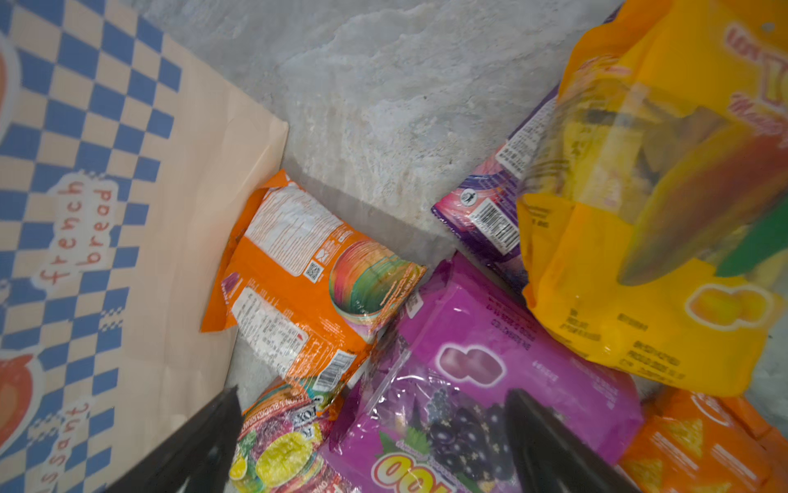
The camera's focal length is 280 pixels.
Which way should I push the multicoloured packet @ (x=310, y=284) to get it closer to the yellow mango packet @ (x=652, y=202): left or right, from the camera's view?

Right.

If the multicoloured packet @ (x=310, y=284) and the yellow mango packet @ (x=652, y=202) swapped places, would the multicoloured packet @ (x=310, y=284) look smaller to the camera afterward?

No.

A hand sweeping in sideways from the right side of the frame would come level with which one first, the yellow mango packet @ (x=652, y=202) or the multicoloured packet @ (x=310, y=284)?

The yellow mango packet.

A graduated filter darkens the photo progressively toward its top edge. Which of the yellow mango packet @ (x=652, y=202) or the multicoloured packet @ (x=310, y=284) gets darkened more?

The yellow mango packet.

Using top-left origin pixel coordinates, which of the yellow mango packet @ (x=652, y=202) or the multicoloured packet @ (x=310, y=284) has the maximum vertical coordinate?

The multicoloured packet.

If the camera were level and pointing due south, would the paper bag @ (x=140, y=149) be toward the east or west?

East.

